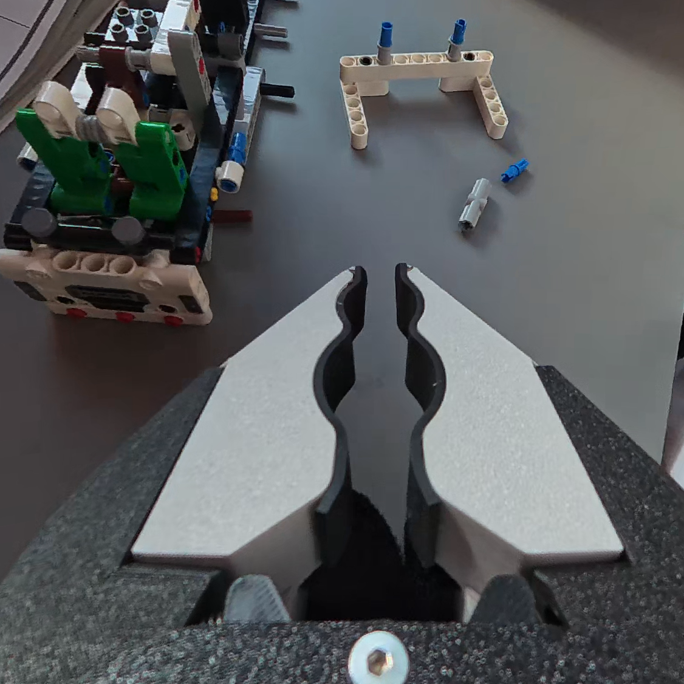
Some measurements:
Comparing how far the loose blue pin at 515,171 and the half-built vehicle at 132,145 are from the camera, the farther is the loose blue pin.
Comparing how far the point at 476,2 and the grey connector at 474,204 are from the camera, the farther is the point at 476,2.
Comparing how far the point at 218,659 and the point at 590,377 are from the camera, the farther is the point at 590,377.
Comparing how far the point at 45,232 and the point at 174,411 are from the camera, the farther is the point at 45,232.
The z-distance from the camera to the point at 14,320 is 7.0 inches.
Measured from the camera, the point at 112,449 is 6.4 inches away.
